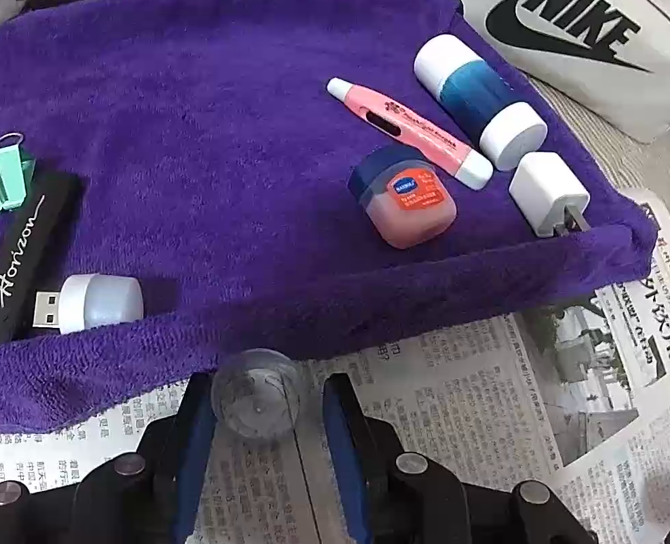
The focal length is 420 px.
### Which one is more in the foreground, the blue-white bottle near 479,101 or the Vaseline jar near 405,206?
the Vaseline jar

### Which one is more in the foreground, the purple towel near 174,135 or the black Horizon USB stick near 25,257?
the black Horizon USB stick

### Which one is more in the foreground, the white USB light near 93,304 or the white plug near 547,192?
the white USB light

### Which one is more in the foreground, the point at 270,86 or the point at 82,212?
the point at 82,212

